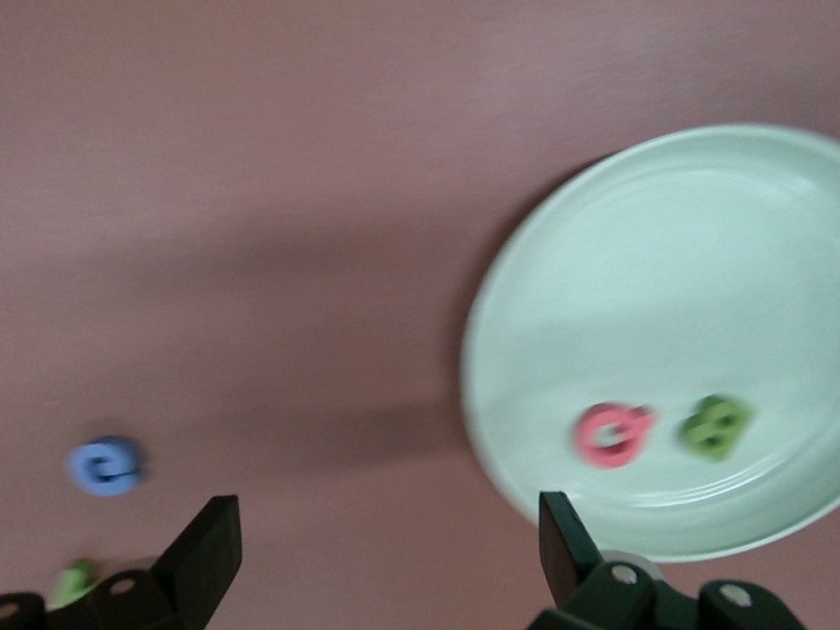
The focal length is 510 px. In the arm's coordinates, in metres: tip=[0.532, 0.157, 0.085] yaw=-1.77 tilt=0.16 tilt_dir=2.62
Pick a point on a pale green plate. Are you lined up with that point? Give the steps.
Pale green plate: at (672, 281)
Going straight down, the gripper lands at: (408, 389)
Error right in the picture ≈ 0.122 m
Error up in the picture ≈ 0.054 m
Picture right, in the arm's axes = (cos(yaw), sin(yaw)) = (cos(-1.77), sin(-1.77)) = (-0.198, -0.980)
Picture up, in the arm's axes = (-sin(yaw), cos(yaw)) = (0.980, -0.198)
Move = error right × picture right + error up × picture up = 0.122 × (-0.198, -0.980) + 0.054 × (0.980, -0.198) = (0.029, -0.130) m
Goal = tip + move = (0.532, 0.157) + (0.029, -0.130) = (0.561, 0.027) m
Length of the move = √(0.029² + (-0.130)²) = 0.133 m
Lined up (within 0.02 m)? 0.133 ≥ 0.02, so no
